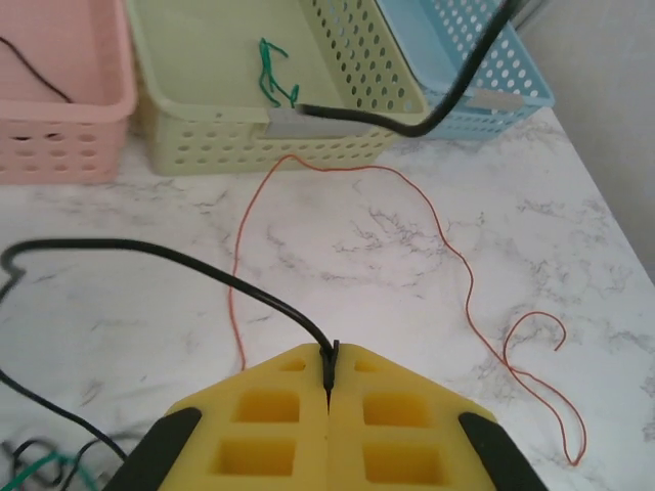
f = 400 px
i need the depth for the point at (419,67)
48.9 cm
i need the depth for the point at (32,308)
21.8 cm
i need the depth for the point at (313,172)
34.7 cm
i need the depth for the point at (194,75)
33.0 cm
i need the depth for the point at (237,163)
29.3 cm
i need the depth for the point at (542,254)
44.3 cm
